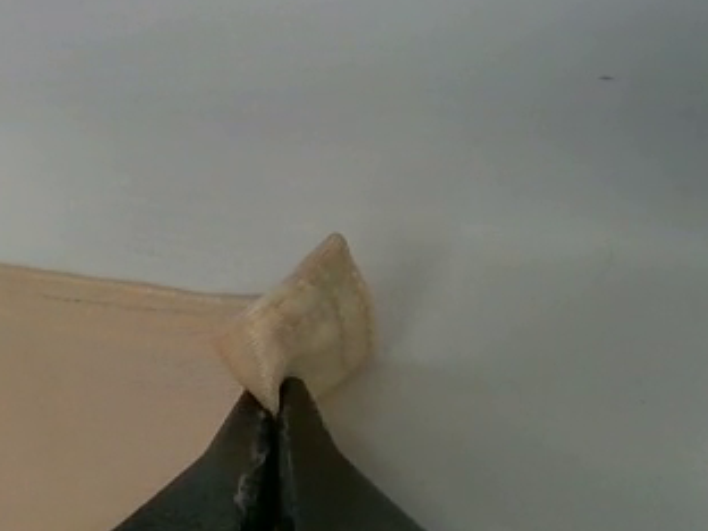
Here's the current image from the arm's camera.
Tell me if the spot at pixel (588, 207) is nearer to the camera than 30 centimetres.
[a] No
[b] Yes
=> [b] Yes
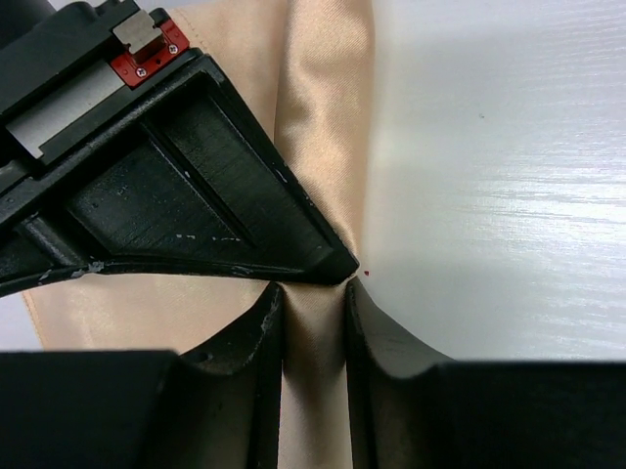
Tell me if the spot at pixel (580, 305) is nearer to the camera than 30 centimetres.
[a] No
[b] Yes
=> [b] Yes
